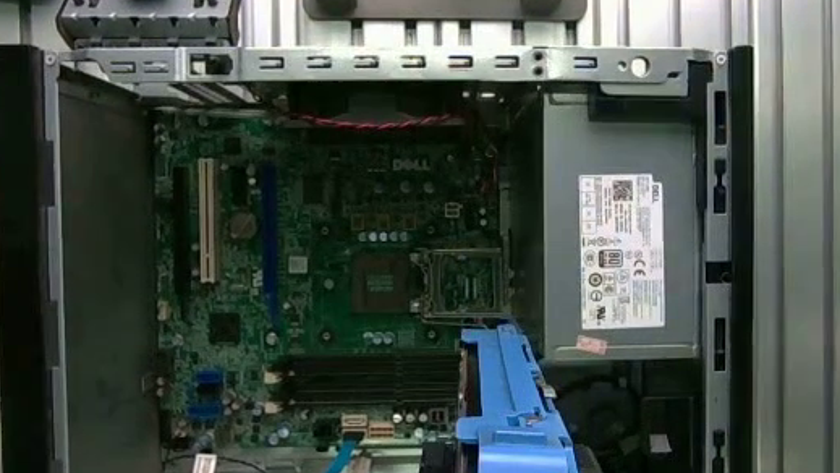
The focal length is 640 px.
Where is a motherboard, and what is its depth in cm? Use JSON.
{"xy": [360, 266], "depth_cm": 45.5}
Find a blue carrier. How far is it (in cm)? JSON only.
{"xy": [512, 449], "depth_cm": 12.5}
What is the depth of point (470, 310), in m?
0.455
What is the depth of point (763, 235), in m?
0.490
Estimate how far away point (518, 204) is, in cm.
41.5
